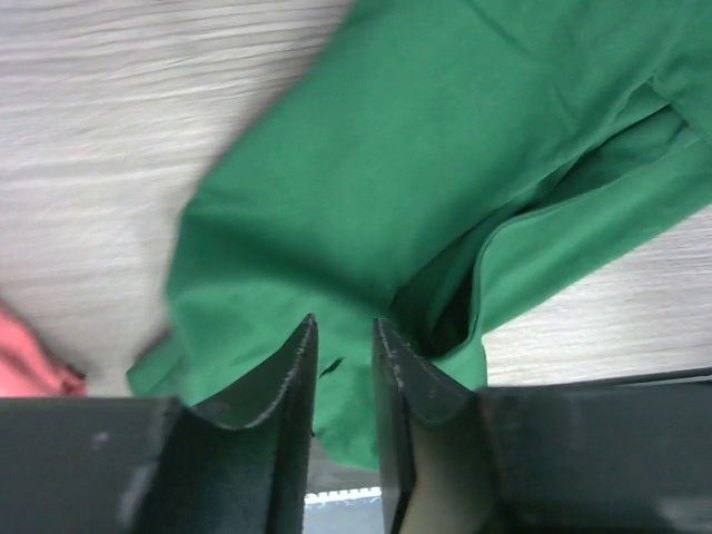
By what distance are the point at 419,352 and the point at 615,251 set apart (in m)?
0.13

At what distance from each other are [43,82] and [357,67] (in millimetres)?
136

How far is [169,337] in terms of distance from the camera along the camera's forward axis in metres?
0.29

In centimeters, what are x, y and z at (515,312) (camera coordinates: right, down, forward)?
(10.4, 2.8, 28.7)

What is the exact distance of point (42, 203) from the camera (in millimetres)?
221

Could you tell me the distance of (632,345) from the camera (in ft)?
1.13

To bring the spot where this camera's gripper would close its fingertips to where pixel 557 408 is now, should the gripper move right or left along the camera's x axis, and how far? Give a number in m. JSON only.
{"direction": "right", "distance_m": 0.019}

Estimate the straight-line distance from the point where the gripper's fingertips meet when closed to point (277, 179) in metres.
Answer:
0.10

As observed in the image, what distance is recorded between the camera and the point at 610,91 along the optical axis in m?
0.19

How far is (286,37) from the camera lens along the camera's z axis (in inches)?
7.25

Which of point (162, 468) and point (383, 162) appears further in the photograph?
point (383, 162)

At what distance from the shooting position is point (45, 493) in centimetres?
2.9

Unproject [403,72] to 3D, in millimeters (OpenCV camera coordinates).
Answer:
(20, -85, 187)

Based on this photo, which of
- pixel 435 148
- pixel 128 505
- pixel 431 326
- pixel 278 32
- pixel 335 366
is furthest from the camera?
pixel 335 366

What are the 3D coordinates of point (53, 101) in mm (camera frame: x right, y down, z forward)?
(-135, -74, 192)

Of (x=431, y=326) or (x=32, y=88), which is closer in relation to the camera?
(x=32, y=88)

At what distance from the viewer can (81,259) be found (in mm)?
246

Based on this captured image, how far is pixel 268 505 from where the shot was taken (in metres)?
0.06

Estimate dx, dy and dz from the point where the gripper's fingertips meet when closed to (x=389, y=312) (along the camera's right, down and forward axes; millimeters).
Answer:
(24, 8, 121)

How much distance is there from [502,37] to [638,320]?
0.827ft

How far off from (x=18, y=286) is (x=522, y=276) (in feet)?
0.99

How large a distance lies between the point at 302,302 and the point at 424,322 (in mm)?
78

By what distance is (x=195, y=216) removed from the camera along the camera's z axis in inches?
8.74

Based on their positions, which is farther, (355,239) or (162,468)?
(355,239)

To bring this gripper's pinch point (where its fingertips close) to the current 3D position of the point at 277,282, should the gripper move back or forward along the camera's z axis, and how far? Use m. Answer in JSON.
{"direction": "forward", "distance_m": 0.080}

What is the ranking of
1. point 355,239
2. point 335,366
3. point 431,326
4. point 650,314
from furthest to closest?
point 650,314 → point 335,366 → point 431,326 → point 355,239

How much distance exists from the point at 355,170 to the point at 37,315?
0.22 meters
